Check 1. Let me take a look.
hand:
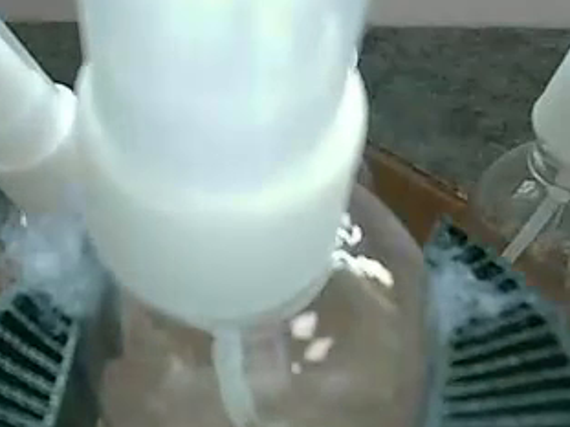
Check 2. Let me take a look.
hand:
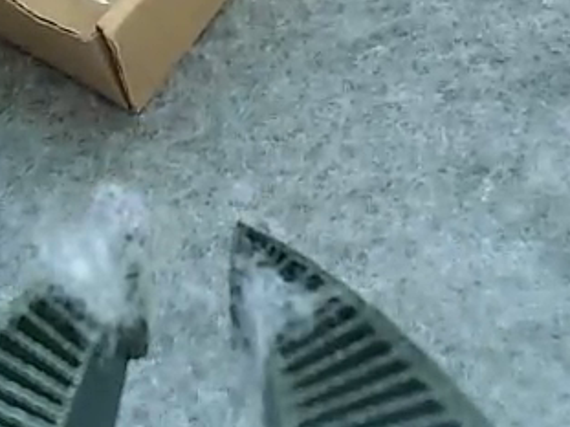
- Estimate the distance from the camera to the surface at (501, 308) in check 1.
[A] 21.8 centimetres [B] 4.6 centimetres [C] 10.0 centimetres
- [C]
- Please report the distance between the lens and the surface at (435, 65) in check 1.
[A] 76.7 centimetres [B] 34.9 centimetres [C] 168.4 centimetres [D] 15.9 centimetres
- [B]
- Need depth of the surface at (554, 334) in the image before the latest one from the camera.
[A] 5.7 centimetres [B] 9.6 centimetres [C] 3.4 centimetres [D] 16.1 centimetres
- [B]
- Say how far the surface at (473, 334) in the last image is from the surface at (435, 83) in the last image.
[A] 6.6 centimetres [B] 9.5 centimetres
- [A]
